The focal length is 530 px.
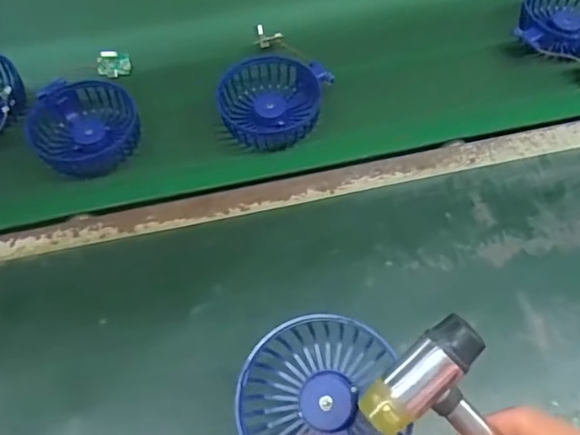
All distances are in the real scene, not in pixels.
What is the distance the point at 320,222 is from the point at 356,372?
139 mm

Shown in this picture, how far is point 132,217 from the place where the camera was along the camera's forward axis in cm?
41.7

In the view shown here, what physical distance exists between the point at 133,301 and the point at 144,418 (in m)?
0.081

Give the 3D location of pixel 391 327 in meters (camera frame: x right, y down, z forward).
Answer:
(0.071, 0.077, 0.368)

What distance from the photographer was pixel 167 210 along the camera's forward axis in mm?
420

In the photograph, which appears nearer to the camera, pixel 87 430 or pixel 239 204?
pixel 87 430

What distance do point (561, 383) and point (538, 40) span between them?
309 millimetres

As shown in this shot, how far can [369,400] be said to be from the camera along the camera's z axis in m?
0.237

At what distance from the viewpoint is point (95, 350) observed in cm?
36.2

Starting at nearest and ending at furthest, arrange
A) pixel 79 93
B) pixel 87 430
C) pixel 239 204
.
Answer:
pixel 87 430 < pixel 239 204 < pixel 79 93

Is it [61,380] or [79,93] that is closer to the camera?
[61,380]

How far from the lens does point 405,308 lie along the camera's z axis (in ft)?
1.229

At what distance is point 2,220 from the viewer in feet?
2.617

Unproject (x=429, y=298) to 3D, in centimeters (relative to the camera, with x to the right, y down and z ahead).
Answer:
(10.0, 5.8, 37.7)

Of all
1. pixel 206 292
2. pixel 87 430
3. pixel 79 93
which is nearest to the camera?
pixel 87 430

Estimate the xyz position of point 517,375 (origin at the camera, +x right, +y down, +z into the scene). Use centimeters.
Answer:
(15.0, 10.4, 34.6)

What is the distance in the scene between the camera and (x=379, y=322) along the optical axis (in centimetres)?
36.9

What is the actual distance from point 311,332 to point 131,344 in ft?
0.451

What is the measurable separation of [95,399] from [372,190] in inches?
9.90

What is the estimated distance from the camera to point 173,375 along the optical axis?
353 mm

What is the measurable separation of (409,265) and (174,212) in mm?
187

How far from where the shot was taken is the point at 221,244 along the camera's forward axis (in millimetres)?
398
